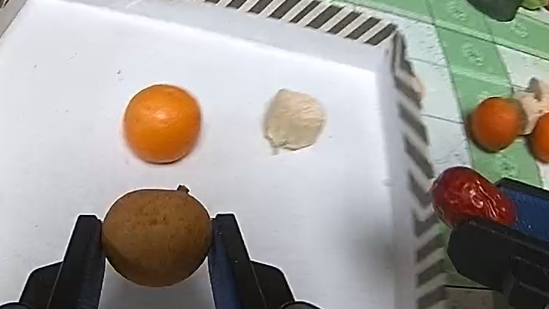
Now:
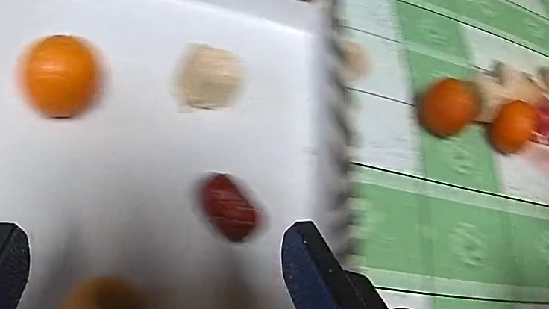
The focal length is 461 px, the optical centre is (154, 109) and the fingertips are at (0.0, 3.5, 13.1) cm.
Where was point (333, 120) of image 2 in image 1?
[410, 153]
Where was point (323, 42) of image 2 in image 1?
[392, 82]
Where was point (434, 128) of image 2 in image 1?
[483, 143]
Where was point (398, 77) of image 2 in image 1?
[447, 98]
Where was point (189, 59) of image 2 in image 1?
[275, 103]
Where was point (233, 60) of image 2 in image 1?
[315, 103]
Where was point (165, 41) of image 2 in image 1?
[250, 86]
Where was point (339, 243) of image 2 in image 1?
[425, 266]
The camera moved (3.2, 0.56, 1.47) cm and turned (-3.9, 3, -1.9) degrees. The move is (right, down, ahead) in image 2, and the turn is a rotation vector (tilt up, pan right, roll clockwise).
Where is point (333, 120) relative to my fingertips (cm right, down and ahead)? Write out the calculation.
In image 1: (410, 153)
Lens distortion: too large to triangulate
Estimated depth ≈ 18.7 cm
Right of the camera ≈ 7.7 cm
Down from the camera ≈ 0.5 cm
Offset = (right, down, depth) - fingertips = (7.7, 0.5, 18.7) - (0.0, 3.5, 13.1) = (7.7, -3.0, 5.6) cm
Between the fingers? no
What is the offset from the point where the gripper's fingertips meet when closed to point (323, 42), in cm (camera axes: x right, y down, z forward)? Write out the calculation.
In image 1: (392, 82)
Lens distortion: too large to triangulate
Estimated depth ≈ 22.1 cm
Right of the camera ≈ 8.6 cm
Down from the camera ≈ -3.4 cm
Offset = (right, down, depth) - fingertips = (8.6, -3.4, 22.1) - (0.0, 3.5, 13.1) = (8.6, -6.9, 9.0) cm
Between the fingers? no
